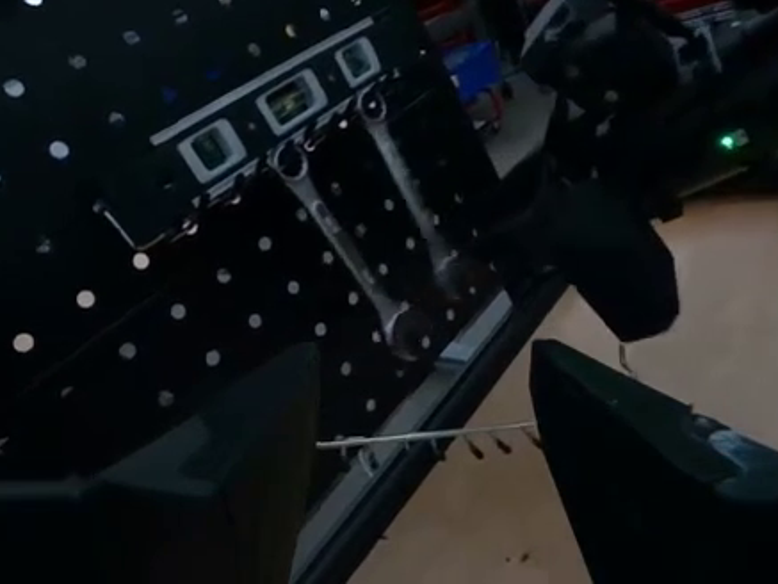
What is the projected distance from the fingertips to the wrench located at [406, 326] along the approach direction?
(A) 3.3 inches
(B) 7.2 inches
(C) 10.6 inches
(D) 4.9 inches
C
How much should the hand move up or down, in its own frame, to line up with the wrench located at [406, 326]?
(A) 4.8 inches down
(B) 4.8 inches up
A
